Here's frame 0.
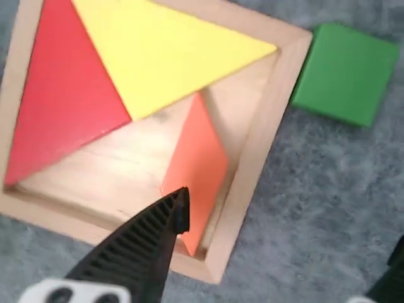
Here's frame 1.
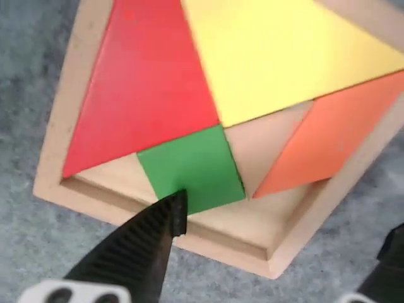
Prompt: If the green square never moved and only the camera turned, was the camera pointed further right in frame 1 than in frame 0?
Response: yes

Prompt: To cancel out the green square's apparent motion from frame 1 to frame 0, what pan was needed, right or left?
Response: right

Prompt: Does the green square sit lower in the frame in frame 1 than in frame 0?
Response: yes

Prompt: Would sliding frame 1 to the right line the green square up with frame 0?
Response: yes

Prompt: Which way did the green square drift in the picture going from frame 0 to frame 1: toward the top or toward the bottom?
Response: toward the bottom

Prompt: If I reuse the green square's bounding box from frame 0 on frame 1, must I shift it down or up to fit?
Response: down

